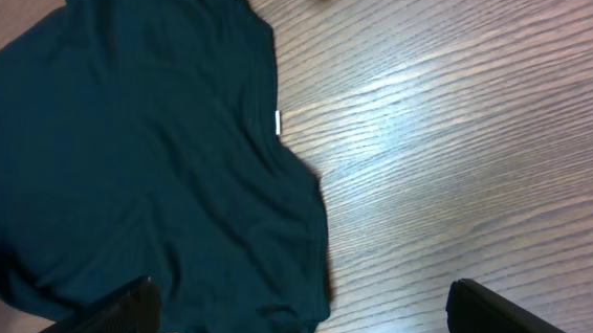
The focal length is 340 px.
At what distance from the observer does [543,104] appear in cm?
29.0

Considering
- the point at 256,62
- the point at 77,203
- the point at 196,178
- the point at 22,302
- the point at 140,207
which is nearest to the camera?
the point at 256,62

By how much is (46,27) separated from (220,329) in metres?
0.468

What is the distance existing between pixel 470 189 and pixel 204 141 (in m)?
0.288

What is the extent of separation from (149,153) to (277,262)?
210 mm

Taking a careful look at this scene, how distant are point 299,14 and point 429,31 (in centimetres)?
13.3

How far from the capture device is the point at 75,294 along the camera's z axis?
18.84 inches

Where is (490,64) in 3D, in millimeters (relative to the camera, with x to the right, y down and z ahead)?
(176, -92, 303)

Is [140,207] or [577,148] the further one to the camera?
[140,207]

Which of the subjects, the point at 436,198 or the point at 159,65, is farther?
the point at 159,65

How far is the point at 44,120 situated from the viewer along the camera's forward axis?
1.592ft

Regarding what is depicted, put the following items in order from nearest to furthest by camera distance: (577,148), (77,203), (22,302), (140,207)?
(577,148) → (140,207) → (77,203) → (22,302)

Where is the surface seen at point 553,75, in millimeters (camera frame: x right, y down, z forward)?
(222, -78, 287)

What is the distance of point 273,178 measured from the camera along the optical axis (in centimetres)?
37.4

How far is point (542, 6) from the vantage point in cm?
28.8

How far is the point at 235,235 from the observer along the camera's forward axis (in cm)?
39.2

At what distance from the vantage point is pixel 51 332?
0.063m

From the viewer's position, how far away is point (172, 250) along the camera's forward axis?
421 millimetres

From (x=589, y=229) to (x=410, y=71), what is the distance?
207 millimetres

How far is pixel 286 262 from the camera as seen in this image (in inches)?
14.62

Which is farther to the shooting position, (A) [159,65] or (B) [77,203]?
(B) [77,203]

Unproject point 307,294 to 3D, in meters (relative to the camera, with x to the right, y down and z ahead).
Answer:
(0.012, 0.138, 0.363)

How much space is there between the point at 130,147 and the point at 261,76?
0.199 m
